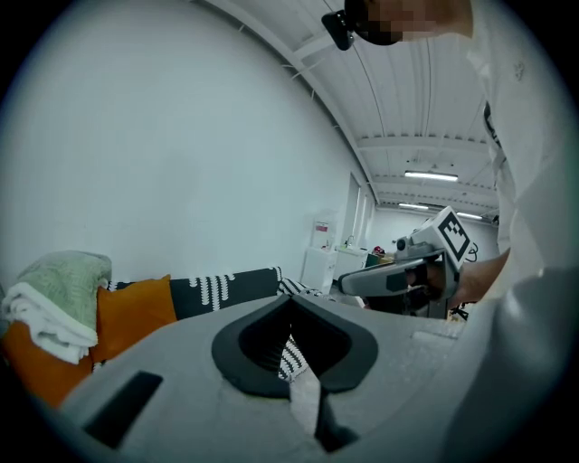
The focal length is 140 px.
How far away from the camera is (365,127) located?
1894 mm

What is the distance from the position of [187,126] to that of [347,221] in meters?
3.112

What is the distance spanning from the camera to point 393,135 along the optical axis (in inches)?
71.45

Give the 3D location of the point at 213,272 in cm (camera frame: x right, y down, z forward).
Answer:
(-51.9, 29.1, 83.6)

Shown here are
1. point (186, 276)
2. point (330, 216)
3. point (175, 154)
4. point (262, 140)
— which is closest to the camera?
point (175, 154)

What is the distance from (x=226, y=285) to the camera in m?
0.857

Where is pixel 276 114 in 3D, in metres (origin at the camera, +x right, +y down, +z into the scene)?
(-0.119, -1.045, 1.017)

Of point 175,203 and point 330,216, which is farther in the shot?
point 330,216

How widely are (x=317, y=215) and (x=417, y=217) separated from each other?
5.673 meters

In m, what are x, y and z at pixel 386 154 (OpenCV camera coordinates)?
(2.159, -1.689, 2.441)

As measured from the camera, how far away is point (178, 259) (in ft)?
2.165

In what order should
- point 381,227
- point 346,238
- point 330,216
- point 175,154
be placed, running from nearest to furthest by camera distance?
point 175,154 → point 330,216 → point 346,238 → point 381,227

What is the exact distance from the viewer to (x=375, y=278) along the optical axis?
0.129 metres

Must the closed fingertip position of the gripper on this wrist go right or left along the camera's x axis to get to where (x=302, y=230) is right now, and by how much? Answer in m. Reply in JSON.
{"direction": "right", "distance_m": 0.140}

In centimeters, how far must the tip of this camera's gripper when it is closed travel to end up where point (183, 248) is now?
84.7

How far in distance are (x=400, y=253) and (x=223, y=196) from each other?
0.920m

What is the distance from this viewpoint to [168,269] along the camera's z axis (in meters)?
0.618

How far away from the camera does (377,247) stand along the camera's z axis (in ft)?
15.975

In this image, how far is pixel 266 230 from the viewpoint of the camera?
1143mm

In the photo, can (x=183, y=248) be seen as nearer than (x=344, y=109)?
Yes

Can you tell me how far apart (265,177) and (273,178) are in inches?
3.54

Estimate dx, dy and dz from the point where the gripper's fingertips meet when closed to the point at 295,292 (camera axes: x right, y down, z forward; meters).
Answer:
(0.041, 0.479, 0.989)

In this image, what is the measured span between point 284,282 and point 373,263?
2.669 m

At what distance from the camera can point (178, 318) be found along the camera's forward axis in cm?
57.2

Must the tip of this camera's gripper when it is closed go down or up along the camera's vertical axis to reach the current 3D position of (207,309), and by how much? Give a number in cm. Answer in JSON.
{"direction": "down", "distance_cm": 45.6}

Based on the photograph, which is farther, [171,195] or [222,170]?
[222,170]

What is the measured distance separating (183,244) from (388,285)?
0.908 metres
